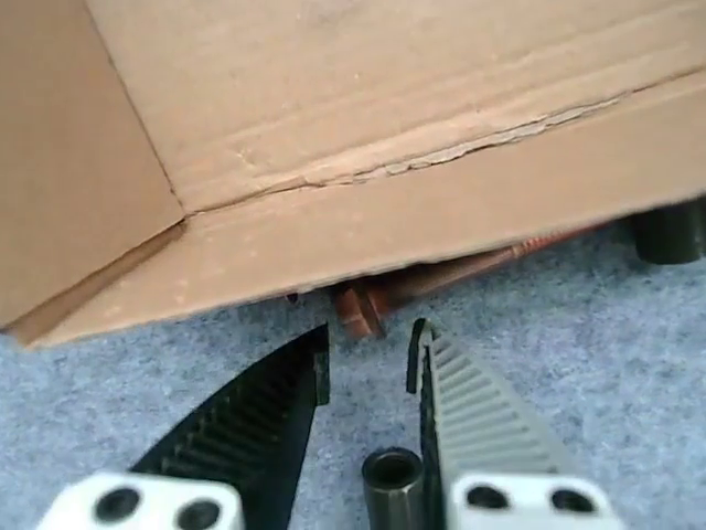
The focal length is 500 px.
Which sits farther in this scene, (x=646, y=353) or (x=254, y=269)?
(x=646, y=353)

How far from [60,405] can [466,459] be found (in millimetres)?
105

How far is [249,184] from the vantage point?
0.11 meters

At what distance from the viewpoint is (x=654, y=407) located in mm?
135

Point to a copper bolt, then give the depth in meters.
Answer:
[362, 310], 0.110 meters

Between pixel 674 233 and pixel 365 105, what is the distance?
0.228 feet

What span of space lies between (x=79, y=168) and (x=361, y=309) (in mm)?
60

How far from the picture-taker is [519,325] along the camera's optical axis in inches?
4.87

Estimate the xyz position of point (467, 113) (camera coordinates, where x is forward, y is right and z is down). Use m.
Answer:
(0.104, 0.025, -0.030)

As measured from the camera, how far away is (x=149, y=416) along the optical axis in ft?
0.43

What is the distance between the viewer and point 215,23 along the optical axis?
3.83 inches

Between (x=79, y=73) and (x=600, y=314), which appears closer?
(x=79, y=73)

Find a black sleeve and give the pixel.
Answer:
(393,479)

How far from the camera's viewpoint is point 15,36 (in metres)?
0.07

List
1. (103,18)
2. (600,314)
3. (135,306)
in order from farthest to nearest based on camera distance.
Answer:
(600,314), (103,18), (135,306)

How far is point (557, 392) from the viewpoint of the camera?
132 millimetres

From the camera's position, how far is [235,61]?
100mm

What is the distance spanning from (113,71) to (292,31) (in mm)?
36

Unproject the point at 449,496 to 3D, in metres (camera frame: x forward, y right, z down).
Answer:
(0.074, 0.015, 0.035)
